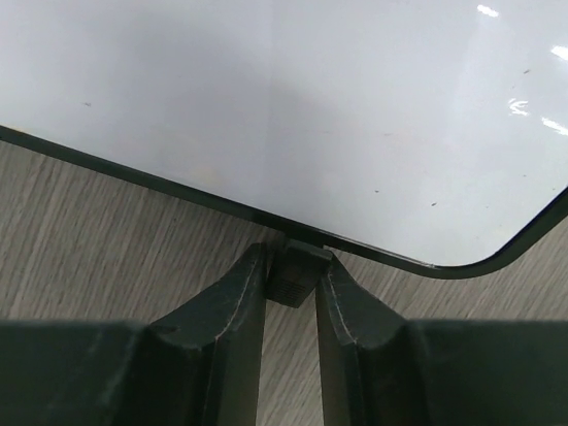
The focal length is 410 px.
distance from the spot at (133,243) to the spot at (110,295)?
A: 1.1 cm B: 2.3 cm C: 10.2 cm D: 4.8 cm
B
Please tell me the depth of the spot at (110,295) as seen from the camera.
A: 32.4 cm B: 15.8 cm
B
How far away does the spot at (557,309) sit from the point where this was shot?
A: 15.6 cm B: 9.6 cm C: 6.0 cm D: 3.7 cm
A
